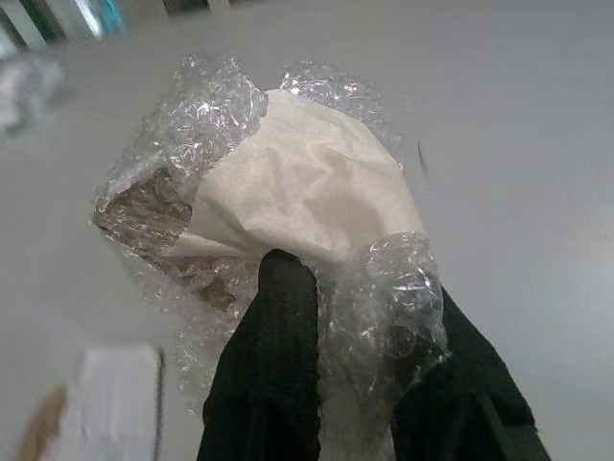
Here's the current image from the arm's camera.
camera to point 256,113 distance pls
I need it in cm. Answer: Roughly 10.6cm.
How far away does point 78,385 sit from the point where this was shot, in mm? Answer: The camera is 165mm from point 78,385.
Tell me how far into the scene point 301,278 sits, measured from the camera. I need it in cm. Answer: I'd estimate 7.7cm.
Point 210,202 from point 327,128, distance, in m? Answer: Roughly 0.037m in a straight line.
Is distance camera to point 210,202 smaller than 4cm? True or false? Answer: False
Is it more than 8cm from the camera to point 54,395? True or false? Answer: True
